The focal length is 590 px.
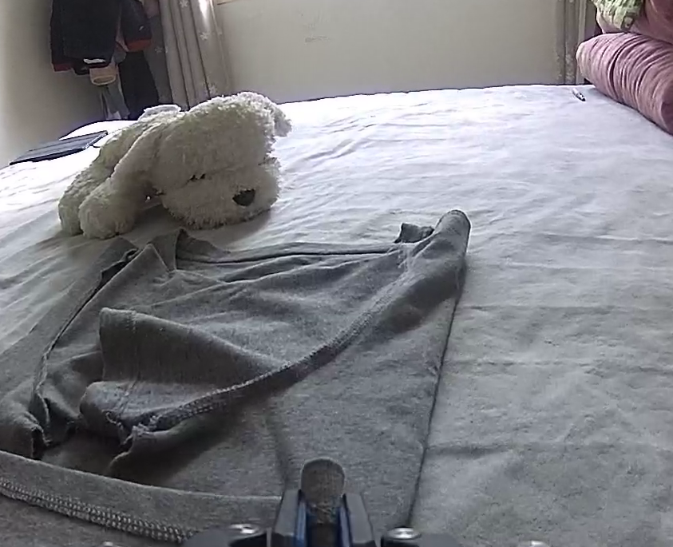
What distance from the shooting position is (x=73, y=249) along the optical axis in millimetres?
529

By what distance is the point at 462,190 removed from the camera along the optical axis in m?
0.538

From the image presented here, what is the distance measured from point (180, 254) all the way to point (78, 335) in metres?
0.125

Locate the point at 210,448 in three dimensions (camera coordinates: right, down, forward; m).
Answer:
(-0.050, 0.068, 0.223)

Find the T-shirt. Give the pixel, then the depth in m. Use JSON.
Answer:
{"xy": [270, 342], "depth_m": 0.295}

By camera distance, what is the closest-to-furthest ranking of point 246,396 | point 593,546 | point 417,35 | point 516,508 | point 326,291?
point 593,546 → point 516,508 → point 246,396 → point 326,291 → point 417,35

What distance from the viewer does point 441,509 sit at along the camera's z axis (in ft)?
0.601

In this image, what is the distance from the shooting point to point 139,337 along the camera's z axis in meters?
0.279

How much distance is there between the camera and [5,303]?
1.438 ft

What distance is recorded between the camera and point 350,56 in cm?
240.7

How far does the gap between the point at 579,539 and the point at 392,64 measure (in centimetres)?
241.3

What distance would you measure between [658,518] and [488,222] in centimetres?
31.3

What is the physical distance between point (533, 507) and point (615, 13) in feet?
2.948

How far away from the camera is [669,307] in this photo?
11.51 inches

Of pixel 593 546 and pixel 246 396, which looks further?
pixel 246 396

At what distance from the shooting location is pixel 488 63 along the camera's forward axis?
2253 mm

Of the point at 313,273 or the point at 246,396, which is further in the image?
the point at 313,273

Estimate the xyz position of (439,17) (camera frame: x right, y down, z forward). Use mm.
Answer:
(418, -1058, 2251)
